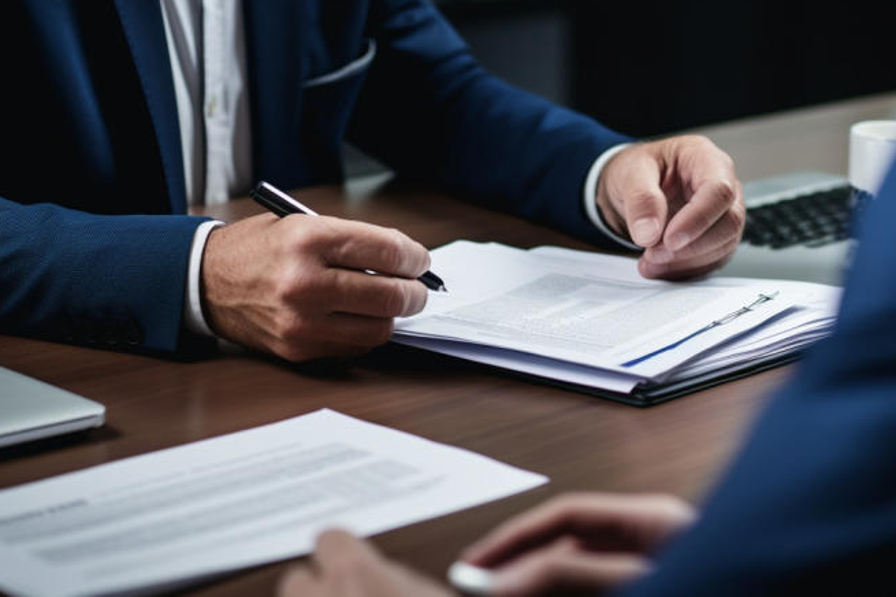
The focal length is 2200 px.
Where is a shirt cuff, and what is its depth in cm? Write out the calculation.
Location: (196, 281)
Endpoints: (193, 332), (203, 223)
Size in pixels = sqrt((203 - 193)^2 + (332 - 223)^2) = 109 px
True size ≈ 6.2 cm
Depth = focal length * true size / size in pixels = 2200 * 6.2 / 109 = 125.1 cm
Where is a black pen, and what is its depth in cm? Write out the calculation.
Location: (297, 207)
Endpoints: (255, 188), (446, 289)
Size in pixels = sqrt((446 - 255)^2 + (289 - 188)^2) = 216 px
True size ≈ 12.7 cm
Depth = focal length * true size / size in pixels = 2200 * 12.7 / 216 = 129.4 cm
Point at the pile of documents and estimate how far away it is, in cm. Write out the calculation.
Location: (612, 319)
Endpoints: (402, 319), (829, 332)
Size in pixels = sqrt((829 - 402)^2 + (332 - 319)^2) = 427 px
True size ≈ 24.4 cm
Depth = focal length * true size / size in pixels = 2200 * 24.4 / 427 = 125.7 cm
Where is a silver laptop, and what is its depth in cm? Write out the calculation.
Location: (795, 229)
Endpoints: (721, 274), (850, 191)
Size in pixels = sqrt((850 - 721)^2 + (274 - 191)^2) = 153 px
True size ≈ 10.5 cm
Depth = focal length * true size / size in pixels = 2200 * 10.5 / 153 = 151.0 cm
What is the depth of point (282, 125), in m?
1.661
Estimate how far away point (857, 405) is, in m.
0.796
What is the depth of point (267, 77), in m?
1.635
